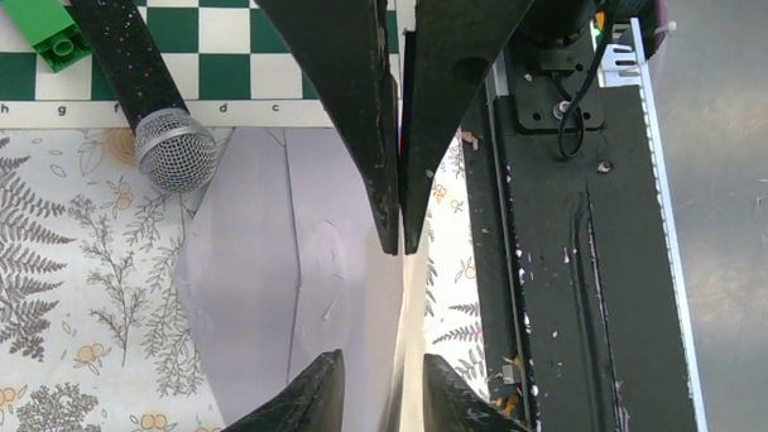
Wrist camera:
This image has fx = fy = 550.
What is the separation between the fingertips and the microphone at (177, 152)? (Unit: m)
0.250 meters
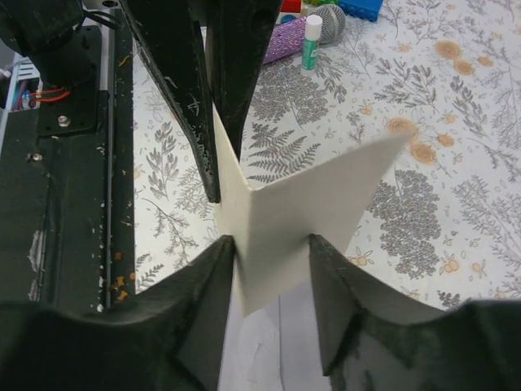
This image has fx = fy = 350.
What is the separation between the fingertips and the microphone at (290, 32)? (Unit: m)
0.408 meters
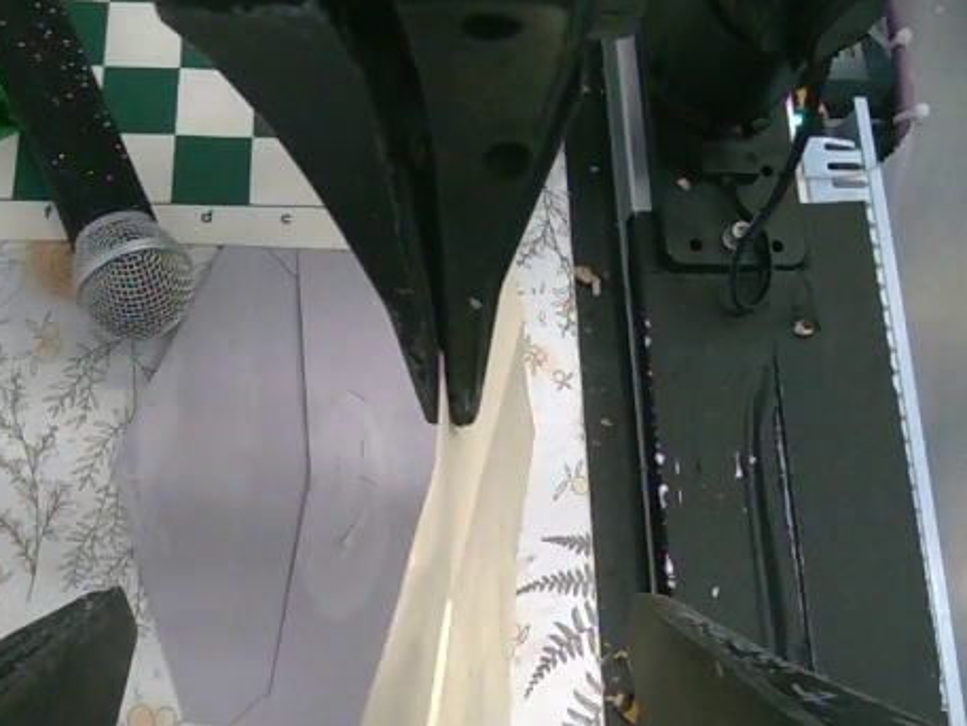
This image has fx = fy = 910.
What is the separation between the fingertips and the microphone? (Unit: m)
0.268 meters
